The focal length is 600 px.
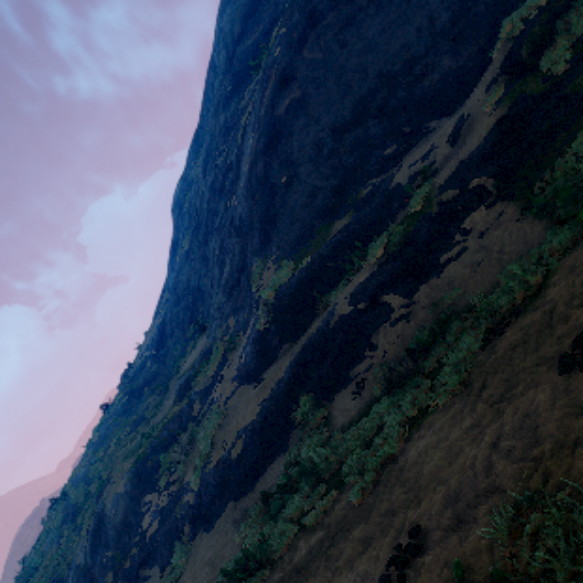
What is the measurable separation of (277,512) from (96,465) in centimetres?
2483

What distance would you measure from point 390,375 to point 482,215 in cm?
376

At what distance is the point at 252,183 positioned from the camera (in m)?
23.4

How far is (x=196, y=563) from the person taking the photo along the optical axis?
49.9ft

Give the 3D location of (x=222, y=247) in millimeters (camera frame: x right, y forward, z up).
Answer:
(-2867, 27549, 1763)

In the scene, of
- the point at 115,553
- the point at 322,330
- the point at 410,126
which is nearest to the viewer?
the point at 322,330

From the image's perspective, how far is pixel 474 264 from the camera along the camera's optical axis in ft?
36.0

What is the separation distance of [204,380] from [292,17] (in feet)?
44.6

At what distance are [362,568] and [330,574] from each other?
0.88 m

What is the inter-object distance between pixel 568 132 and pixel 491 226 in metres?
2.07

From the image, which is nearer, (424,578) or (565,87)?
(424,578)

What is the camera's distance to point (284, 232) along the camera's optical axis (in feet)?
66.8

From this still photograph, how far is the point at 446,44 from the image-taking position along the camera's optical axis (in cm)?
1902

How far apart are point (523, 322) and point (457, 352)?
135cm

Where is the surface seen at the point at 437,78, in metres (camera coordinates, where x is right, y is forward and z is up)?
(4.45, 18.75, 6.27)

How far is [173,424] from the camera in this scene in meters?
23.6

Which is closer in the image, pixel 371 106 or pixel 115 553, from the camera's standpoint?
pixel 371 106

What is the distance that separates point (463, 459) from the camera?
5629mm

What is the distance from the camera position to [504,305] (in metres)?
8.29

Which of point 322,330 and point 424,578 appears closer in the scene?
point 424,578

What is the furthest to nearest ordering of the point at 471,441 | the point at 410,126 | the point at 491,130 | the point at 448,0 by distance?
the point at 448,0 → the point at 410,126 → the point at 491,130 → the point at 471,441

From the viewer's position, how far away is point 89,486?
32721 millimetres

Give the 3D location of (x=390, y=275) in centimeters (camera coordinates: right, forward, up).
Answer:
(220, 1322, 31)
